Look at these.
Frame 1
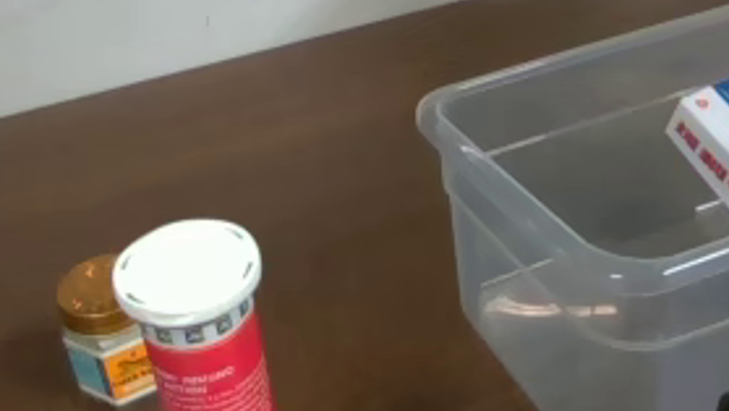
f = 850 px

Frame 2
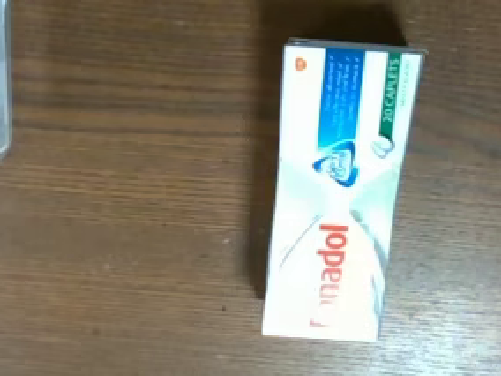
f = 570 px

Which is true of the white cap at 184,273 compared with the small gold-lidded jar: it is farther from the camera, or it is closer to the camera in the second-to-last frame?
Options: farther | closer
closer
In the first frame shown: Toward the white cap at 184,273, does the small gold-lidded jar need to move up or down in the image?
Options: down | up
up
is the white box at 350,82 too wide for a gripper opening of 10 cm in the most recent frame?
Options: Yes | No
No
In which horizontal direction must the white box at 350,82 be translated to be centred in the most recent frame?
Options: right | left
left
